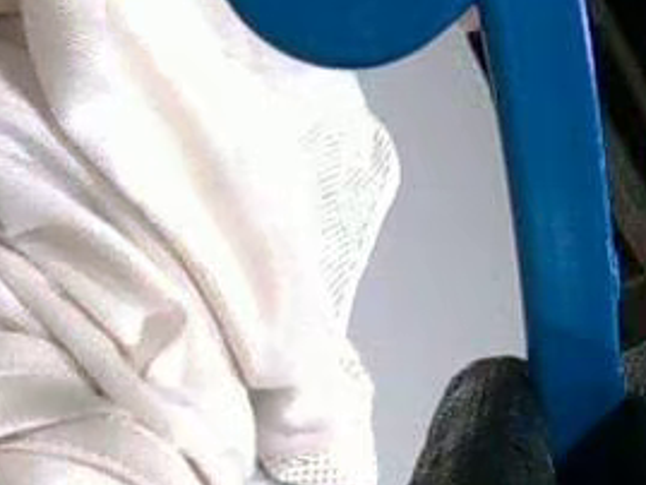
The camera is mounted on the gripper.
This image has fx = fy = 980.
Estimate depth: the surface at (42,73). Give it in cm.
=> 19.7
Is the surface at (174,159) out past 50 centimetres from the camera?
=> no
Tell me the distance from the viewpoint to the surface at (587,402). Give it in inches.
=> 3.2
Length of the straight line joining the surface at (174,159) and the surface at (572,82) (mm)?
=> 159
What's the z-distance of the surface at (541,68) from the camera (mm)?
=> 74
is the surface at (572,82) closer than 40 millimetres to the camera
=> no
